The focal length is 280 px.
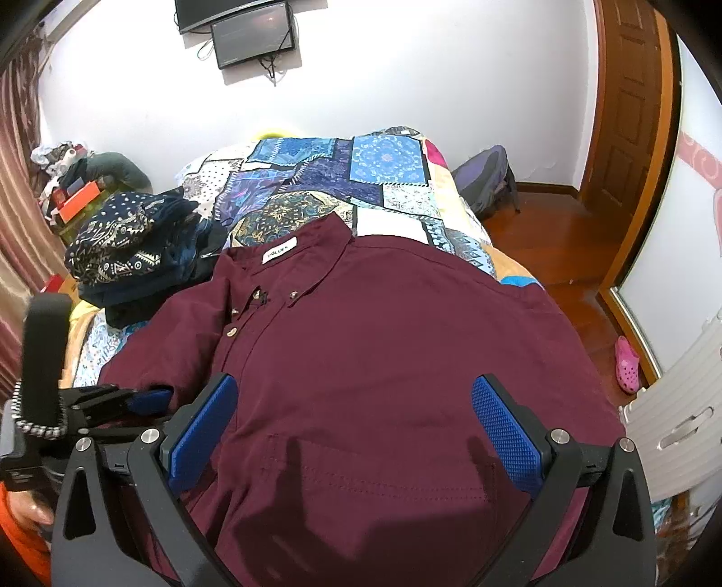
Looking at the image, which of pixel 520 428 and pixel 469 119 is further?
pixel 469 119

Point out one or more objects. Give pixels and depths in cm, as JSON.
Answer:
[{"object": "shirt", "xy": [384, 352], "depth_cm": 20.0}]

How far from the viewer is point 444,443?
0.14 m

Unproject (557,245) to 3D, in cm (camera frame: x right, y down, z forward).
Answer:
(107.4, -28.1, 113.4)

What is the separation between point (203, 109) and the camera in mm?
1009

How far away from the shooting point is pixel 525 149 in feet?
4.27

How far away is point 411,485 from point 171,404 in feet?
0.63

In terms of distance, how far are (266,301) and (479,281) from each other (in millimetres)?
232

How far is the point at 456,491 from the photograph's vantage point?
0.11 metres

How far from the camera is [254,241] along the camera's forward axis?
0.39 metres

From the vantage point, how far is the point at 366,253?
11.73 inches

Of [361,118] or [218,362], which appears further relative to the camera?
[361,118]

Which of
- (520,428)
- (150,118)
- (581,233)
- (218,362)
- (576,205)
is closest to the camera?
(520,428)

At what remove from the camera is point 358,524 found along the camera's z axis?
0.346ft

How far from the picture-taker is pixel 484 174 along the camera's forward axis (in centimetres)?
117.3

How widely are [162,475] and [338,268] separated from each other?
263 mm

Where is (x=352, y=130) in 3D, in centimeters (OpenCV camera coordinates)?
(0.4, -86.6, 122.8)

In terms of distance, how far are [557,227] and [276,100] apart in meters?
1.67
